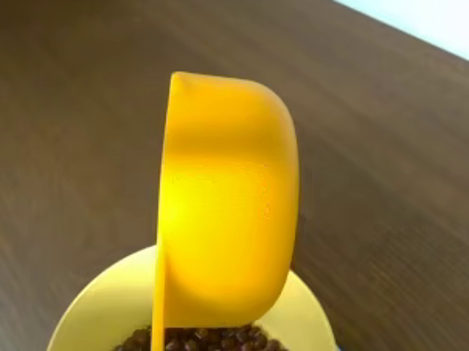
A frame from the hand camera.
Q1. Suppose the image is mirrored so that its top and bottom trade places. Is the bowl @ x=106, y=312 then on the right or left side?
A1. left

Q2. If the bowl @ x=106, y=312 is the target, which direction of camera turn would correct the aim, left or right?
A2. left

